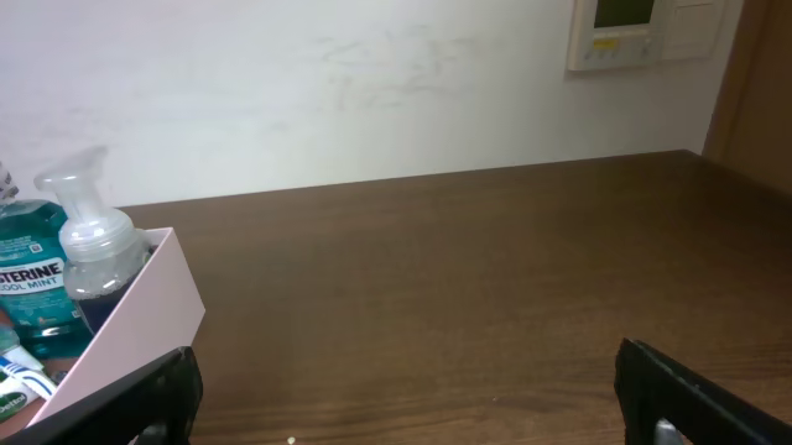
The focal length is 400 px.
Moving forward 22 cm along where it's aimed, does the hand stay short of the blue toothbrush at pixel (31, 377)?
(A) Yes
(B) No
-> B
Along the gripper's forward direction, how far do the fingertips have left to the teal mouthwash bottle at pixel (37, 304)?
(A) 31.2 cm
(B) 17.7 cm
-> B
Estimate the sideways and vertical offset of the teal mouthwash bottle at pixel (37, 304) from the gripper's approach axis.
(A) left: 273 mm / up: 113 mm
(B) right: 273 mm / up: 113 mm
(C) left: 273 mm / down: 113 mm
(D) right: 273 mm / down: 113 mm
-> C
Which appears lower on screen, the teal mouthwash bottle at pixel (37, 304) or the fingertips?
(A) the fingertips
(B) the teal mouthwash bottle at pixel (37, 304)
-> A
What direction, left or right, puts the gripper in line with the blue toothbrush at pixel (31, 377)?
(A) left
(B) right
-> A
